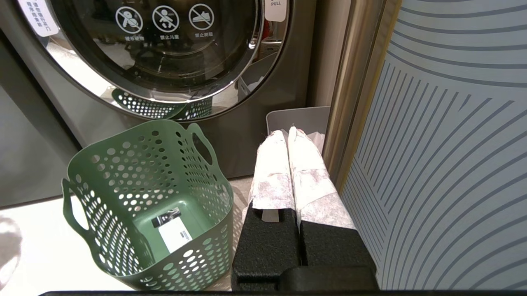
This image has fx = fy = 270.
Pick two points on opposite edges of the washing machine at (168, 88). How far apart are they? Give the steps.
Physical span ≈ 66.9 cm
Opposite edges: (43, 88), (306, 88)
Span in the image = 306 - 43 = 263 px
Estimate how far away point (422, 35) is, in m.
0.25
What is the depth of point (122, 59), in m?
0.60
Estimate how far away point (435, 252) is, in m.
0.26
